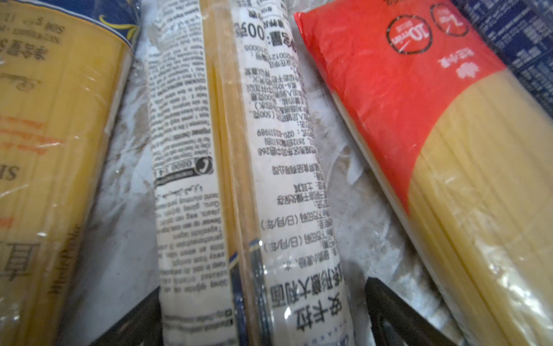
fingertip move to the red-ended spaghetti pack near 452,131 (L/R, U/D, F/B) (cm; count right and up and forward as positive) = (+7.7, +6.9, +2.0)
